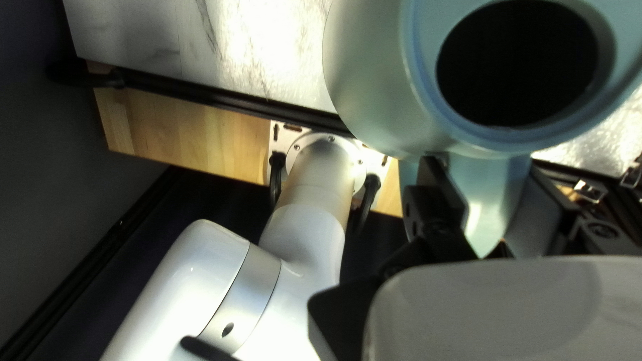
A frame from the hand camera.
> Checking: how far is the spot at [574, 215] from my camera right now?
4.5 in
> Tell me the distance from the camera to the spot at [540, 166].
19.6 in
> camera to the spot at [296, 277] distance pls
13.3 in
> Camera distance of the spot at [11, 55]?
17.8 in
